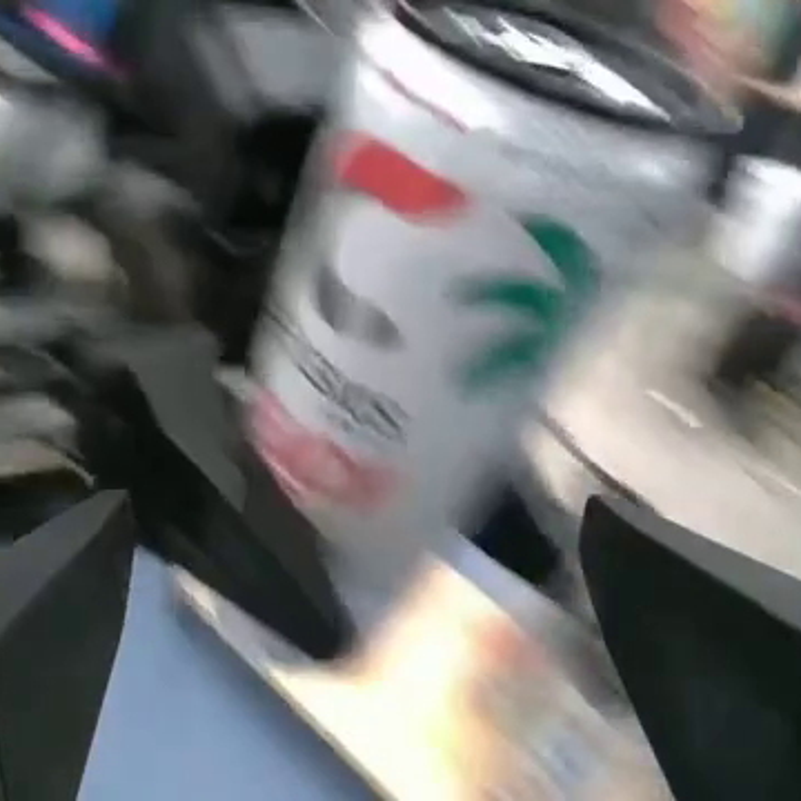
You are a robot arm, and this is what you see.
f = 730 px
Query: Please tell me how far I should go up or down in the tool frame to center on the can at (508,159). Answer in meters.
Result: up by 0.052 meters
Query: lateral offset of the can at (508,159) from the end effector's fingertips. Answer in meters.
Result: right by 0.016 meters
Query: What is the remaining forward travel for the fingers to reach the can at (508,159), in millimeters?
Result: 7 millimeters
